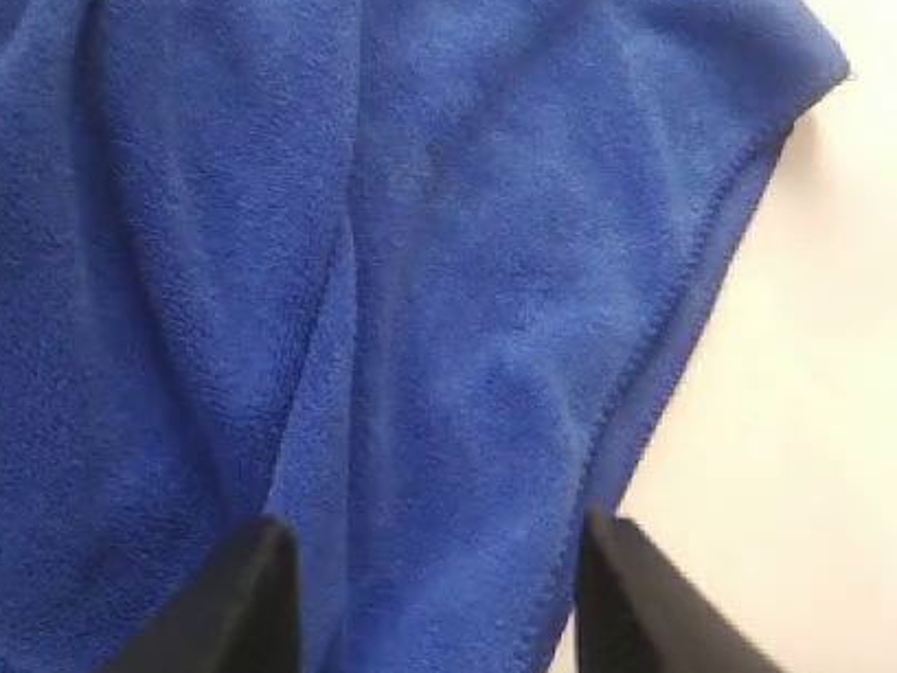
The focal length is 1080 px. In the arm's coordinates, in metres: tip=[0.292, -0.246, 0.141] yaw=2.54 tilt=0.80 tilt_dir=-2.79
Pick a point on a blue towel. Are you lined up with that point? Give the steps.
Blue towel: pixel (194, 180)
Where the gripper would land if lowered vertically: (141, 598)
Offset right in the picture: about 0.005 m
Offset up in the picture: about 0.087 m
Picture right, in the arm's axes = (cos(yaw), sin(yaw)) = (cos(2.54), sin(2.54)) = (-0.824, 0.566)
Picture up, in the arm's axes = (-sin(yaw), cos(yaw)) = (-0.566, -0.824)
Move = offset right * picture right + offset up * picture up = 0.005 * (-0.824, 0.566) + 0.087 * (-0.566, -0.824) = (-0.053, -0.069) m
Target = tip + move = (0.292, -0.246) + (-0.053, -0.069) = (0.239, -0.315) m
Length of the move = sqrt((-0.053)^2 + (-0.069)^2) = 0.087 m
Lined up (within 0.02 m)? 0.087 >= 0.02, so no
